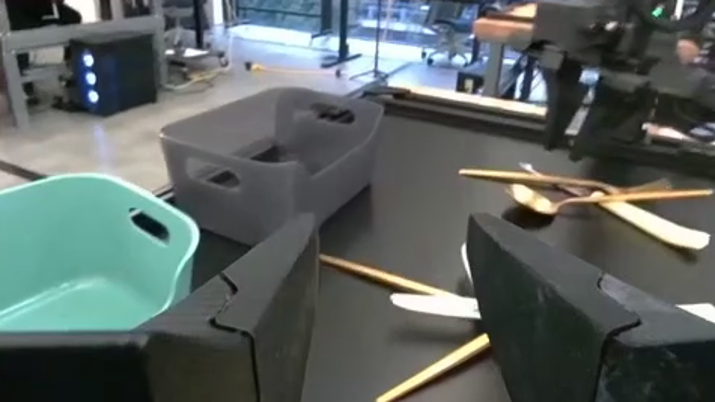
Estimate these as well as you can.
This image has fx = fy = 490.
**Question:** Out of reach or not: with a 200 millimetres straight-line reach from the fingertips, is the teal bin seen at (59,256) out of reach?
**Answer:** Yes.

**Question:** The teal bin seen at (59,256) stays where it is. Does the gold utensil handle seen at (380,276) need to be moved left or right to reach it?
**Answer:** Left.

